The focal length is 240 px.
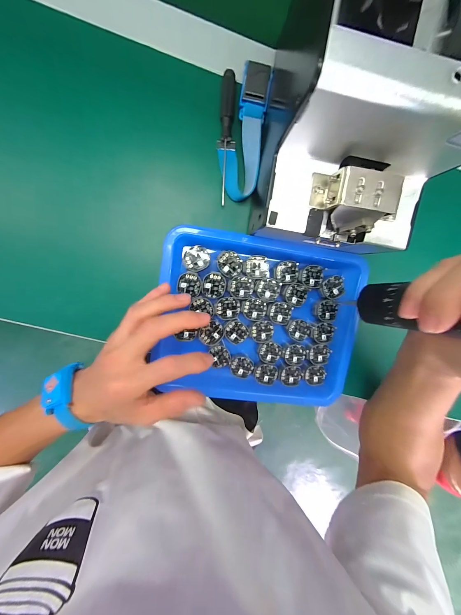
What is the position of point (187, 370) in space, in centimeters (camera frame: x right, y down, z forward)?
(-3.6, 5.3, 19.6)

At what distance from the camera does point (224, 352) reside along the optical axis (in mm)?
263

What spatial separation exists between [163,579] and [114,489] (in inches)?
3.41

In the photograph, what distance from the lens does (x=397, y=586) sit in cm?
19.0

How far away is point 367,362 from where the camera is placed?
31.8 centimetres

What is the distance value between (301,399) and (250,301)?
0.132 meters

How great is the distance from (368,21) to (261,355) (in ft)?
0.903

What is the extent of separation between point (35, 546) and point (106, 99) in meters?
0.730

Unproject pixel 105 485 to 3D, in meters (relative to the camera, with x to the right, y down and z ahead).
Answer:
(-0.126, 0.180, 0.238)

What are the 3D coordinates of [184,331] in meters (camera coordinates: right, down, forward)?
(-0.050, 0.026, 0.254)

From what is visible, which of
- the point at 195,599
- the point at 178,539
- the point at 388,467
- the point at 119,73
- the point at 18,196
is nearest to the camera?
the point at 195,599

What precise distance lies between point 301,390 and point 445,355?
14.7 centimetres

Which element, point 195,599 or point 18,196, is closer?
point 195,599

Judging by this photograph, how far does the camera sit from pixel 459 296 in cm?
12.5

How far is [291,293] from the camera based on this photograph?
261 mm

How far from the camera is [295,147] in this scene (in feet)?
0.556

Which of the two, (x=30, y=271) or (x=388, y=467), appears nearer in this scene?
(x=388, y=467)

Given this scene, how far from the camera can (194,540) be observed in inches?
8.49

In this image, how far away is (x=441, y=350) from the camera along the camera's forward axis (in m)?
0.159

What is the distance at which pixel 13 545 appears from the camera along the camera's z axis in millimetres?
182

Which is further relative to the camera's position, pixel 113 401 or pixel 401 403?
pixel 401 403

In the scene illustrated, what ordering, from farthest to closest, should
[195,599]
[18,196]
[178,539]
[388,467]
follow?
[18,196] → [388,467] → [178,539] → [195,599]

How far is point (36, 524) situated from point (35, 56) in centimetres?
65.0
